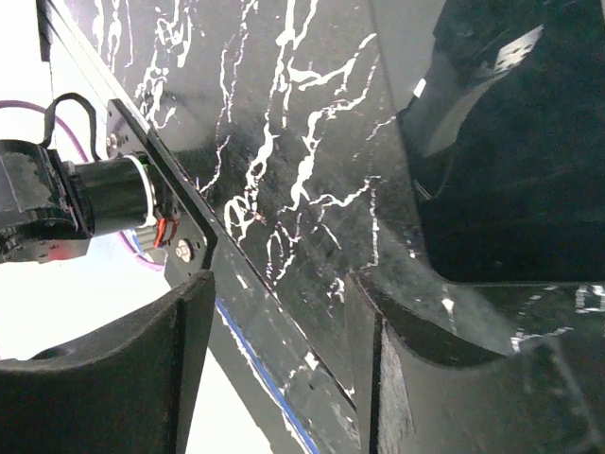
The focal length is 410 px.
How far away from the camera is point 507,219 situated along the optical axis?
0.14 metres

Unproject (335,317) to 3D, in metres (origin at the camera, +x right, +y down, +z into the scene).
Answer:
(0.018, 0.050, 0.227)

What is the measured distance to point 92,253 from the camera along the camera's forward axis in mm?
611

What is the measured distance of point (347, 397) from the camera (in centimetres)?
23.9

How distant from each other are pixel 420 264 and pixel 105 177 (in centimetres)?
26.1

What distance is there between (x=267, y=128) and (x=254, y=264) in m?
0.09

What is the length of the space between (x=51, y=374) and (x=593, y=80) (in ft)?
0.48

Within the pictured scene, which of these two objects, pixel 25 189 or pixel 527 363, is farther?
pixel 25 189

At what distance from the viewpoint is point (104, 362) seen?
0.07 metres

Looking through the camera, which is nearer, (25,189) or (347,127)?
(347,127)

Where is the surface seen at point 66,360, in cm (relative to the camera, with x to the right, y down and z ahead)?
(-3.8, 2.2, 6.6)

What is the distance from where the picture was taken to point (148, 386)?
82 mm

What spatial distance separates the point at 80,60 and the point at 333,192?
1.265 feet

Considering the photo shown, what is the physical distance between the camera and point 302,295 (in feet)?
0.80

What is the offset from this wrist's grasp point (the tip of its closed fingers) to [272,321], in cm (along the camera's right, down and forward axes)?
(-1.1, 4.5, 12.9)

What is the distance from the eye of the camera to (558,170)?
5.11 inches

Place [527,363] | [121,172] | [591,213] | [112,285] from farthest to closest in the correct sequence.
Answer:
[112,285], [121,172], [591,213], [527,363]

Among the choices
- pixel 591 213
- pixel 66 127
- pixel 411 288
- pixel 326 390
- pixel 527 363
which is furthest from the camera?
pixel 66 127

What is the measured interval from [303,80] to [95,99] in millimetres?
328

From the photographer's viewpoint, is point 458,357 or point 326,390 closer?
point 458,357

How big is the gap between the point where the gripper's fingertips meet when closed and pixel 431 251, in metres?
0.07

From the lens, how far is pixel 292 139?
0.718 ft

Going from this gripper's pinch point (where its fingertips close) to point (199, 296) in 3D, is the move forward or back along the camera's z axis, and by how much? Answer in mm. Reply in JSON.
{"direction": "back", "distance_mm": 25}

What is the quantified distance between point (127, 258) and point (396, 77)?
41.4 centimetres

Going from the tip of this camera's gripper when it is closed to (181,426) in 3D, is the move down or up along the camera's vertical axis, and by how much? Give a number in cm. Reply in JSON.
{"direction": "down", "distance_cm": 3.2}

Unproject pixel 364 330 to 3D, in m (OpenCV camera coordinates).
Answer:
(0.016, 0.026, 0.103)

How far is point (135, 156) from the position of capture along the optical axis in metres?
0.35
